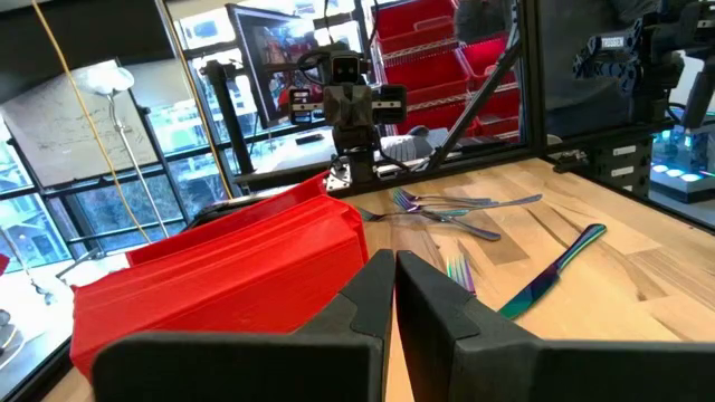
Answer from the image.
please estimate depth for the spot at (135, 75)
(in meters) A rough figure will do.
approximately 3.1 meters
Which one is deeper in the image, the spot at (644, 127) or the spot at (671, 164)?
the spot at (671, 164)
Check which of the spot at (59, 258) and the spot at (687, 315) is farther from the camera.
the spot at (59, 258)
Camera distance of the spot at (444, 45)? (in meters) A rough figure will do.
approximately 2.9 meters
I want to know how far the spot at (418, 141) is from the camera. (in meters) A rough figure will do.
approximately 1.6 meters
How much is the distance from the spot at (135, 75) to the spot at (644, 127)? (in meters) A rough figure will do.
approximately 3.6 meters
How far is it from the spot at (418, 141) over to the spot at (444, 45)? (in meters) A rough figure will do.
approximately 1.7 meters
